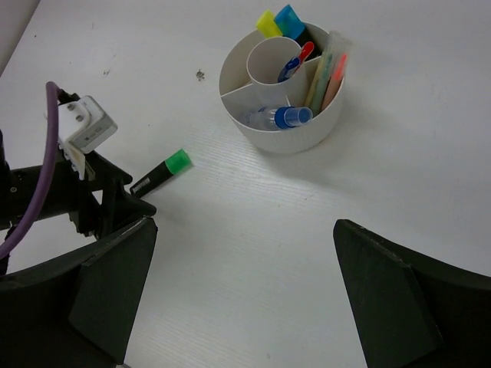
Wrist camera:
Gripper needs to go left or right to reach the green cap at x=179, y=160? Left
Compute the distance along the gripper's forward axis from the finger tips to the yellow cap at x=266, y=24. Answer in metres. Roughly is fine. 0.29 meters
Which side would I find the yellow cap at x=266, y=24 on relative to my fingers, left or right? Right
